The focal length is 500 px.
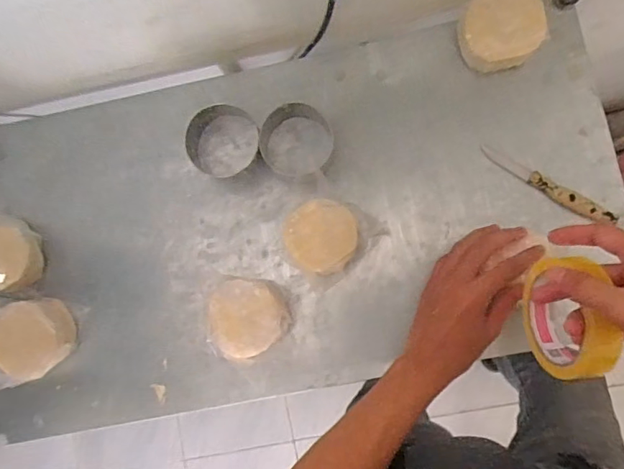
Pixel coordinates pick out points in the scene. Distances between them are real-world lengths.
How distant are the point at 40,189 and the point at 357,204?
40.4cm

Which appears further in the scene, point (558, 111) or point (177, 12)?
point (558, 111)

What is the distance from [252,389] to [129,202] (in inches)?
10.86

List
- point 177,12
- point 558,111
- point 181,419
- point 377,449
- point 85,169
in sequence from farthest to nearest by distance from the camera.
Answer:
point 181,419 → point 85,169 → point 558,111 → point 177,12 → point 377,449

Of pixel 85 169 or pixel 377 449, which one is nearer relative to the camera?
pixel 377 449

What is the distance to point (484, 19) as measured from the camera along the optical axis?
53.1 cm

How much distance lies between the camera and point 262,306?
0.530 metres

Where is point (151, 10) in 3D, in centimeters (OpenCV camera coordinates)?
(-15.8, -22.1, 48.9)

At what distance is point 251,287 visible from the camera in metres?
0.532

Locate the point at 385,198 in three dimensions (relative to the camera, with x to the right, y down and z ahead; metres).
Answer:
(0.086, -0.042, 0.579)

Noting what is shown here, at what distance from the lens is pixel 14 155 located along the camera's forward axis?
640 mm

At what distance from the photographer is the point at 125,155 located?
622 mm

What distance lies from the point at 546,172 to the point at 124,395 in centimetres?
55.0

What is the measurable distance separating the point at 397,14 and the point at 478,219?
0.254 meters

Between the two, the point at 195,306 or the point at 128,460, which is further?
the point at 128,460

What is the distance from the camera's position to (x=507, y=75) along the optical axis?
56.8 centimetres

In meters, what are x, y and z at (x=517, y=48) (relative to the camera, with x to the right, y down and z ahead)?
(0.219, -0.198, 0.528)

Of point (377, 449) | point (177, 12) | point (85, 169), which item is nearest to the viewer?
point (377, 449)

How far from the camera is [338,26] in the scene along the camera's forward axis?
1.901ft

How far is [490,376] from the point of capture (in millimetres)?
1254

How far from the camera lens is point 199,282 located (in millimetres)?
584

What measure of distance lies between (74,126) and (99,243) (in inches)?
5.98

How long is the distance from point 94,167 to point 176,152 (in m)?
0.111
